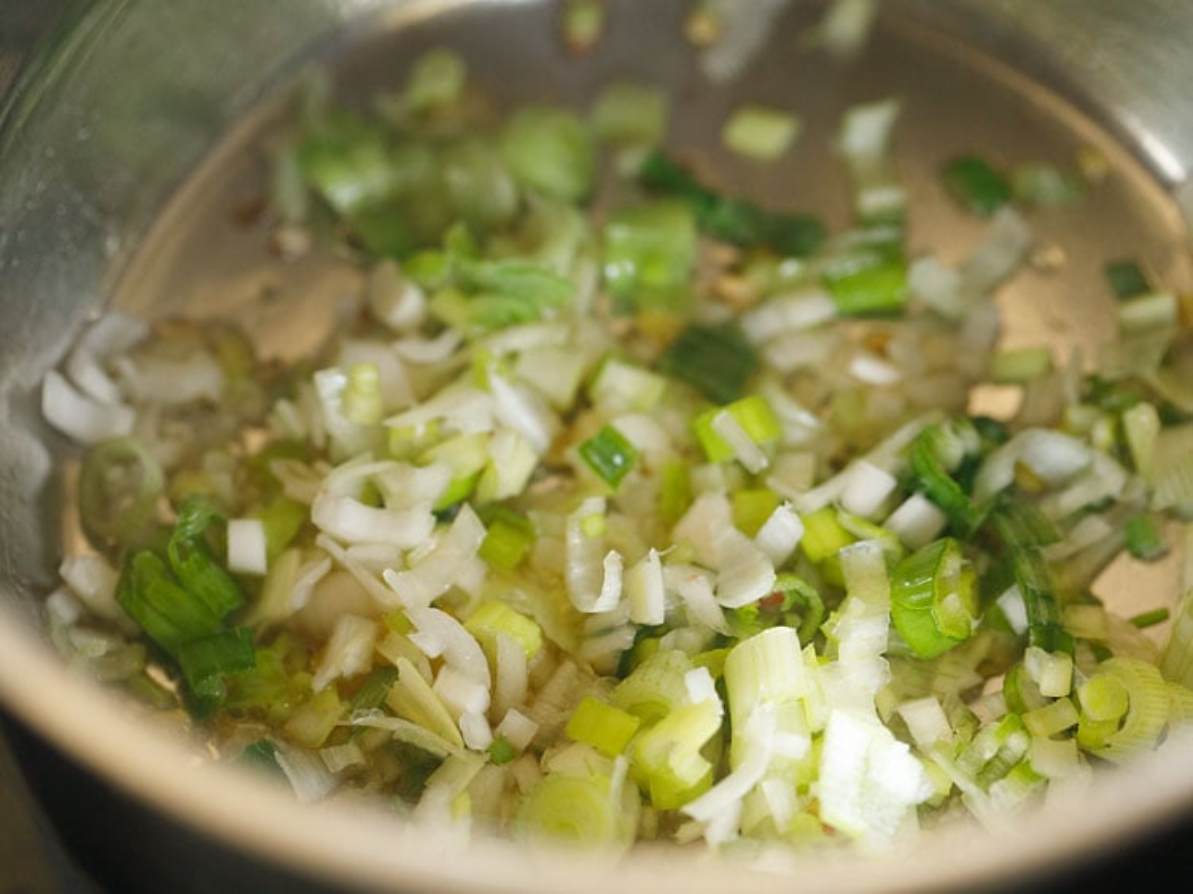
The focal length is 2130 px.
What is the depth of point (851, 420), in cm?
36.7
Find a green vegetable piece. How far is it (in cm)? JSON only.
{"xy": [734, 212], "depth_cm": 39.0}
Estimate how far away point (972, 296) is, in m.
0.381
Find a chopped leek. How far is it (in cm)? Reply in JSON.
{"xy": [934, 598], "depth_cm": 32.7}
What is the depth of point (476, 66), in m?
0.402
